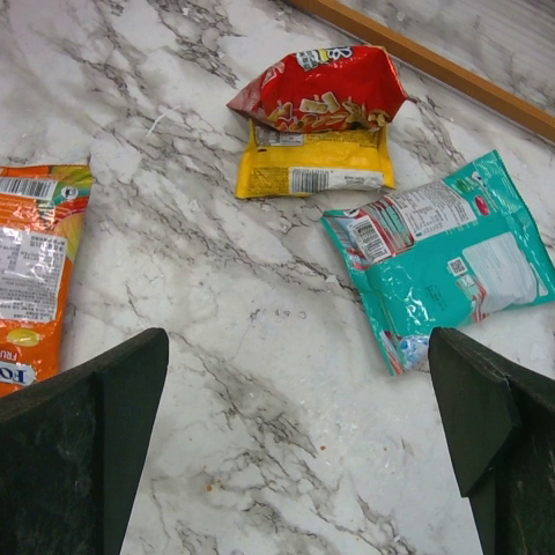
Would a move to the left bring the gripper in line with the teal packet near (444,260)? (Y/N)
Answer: N
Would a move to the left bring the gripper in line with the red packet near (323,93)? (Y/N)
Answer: N
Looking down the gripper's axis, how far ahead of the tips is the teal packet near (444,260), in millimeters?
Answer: 143
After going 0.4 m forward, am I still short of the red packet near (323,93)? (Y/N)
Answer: N
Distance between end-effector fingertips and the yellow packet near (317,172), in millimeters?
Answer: 227
